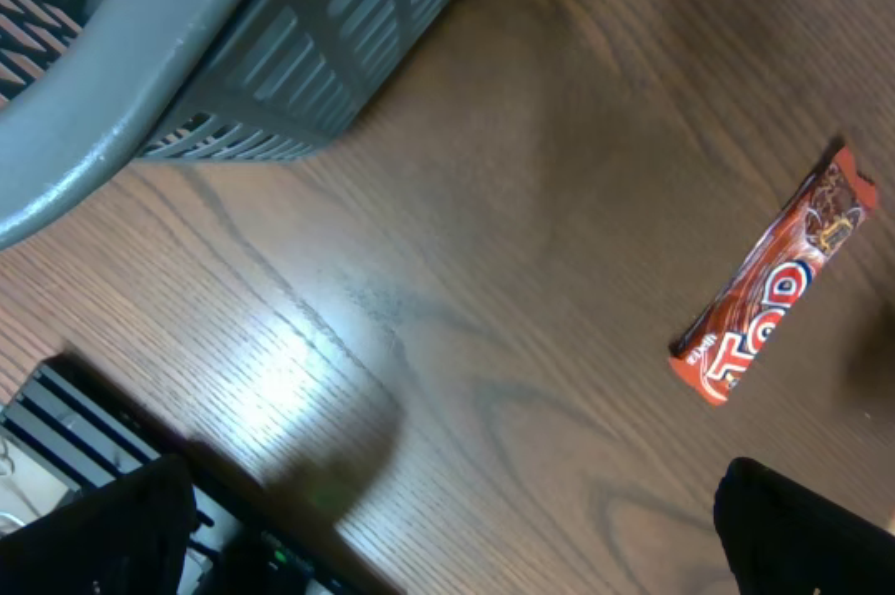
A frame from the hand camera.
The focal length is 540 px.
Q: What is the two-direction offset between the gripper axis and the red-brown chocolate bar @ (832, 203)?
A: To center the red-brown chocolate bar @ (832, 203) on the tool axis, the gripper moves 249 mm to the right and 28 mm down.
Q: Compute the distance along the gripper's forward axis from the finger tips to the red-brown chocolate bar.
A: Along where the gripper points, the separation between its tips and the red-brown chocolate bar is 274 mm.
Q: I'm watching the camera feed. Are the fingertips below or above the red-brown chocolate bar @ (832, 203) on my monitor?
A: In the image, the fingertips are below the red-brown chocolate bar @ (832, 203).
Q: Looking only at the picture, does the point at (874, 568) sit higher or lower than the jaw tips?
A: The point at (874, 568) is lower in the picture.
